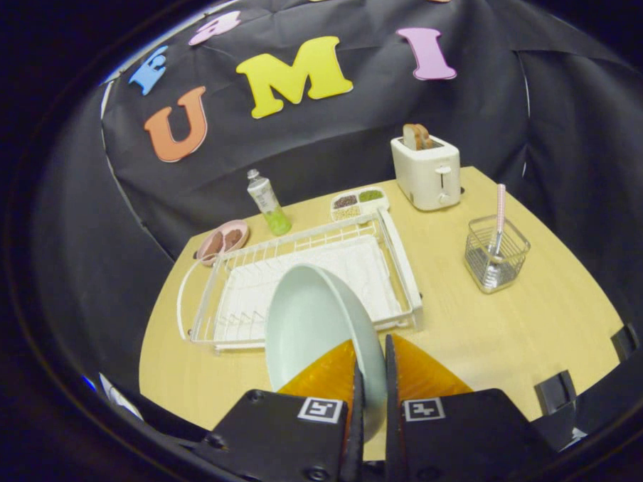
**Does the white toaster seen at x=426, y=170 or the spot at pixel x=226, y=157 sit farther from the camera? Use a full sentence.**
Of the white toaster seen at x=426, y=170 and the spot at pixel x=226, y=157, the more distant from the viewpoint is the spot at pixel x=226, y=157.

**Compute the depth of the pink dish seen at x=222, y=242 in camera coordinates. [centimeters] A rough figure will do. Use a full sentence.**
The camera sees the pink dish seen at x=222, y=242 at a depth of 71 centimeters.

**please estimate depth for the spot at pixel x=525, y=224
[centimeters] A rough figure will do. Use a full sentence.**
The camera sees the spot at pixel x=525, y=224 at a depth of 37 centimeters.

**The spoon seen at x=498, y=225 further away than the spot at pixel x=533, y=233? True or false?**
false

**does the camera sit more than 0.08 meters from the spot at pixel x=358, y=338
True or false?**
true

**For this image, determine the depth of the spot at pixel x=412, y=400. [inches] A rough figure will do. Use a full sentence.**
The spot at pixel x=412, y=400 is at a depth of 2 inches.

